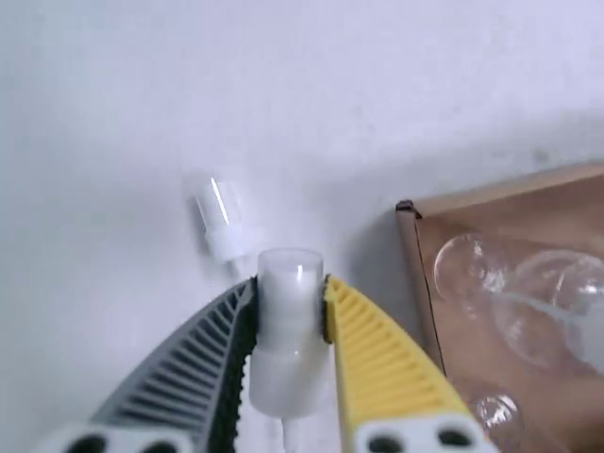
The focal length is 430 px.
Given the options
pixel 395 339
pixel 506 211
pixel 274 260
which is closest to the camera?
pixel 395 339

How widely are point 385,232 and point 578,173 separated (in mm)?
99

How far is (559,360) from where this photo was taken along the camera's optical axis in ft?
0.723

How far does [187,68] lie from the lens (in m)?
0.231

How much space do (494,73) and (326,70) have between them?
8.8 cm

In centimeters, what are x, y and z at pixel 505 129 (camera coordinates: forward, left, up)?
(22.4, -10.6, 5.1)

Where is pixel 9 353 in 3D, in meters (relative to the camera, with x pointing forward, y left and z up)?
(0.231, 0.159, -0.068)

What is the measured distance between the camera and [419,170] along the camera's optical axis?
0.225 m

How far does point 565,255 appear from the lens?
21.9 centimetres

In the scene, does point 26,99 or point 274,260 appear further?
point 26,99

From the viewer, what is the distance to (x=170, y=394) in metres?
0.088

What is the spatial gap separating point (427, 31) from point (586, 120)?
9.5 centimetres

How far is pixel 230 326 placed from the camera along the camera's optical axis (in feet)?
0.360

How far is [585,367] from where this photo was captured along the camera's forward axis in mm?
220

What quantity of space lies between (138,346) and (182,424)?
165 mm

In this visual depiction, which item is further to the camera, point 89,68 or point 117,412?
point 89,68

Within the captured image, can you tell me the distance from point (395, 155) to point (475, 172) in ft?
0.138

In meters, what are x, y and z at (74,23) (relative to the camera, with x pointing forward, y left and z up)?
(0.233, 0.125, 0.112)

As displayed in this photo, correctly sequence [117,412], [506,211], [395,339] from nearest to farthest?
[117,412] → [395,339] → [506,211]

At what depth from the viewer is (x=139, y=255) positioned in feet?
0.755

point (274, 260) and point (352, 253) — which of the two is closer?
point (274, 260)

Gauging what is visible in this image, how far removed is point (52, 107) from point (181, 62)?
7.5 centimetres

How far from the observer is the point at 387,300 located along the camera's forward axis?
223mm
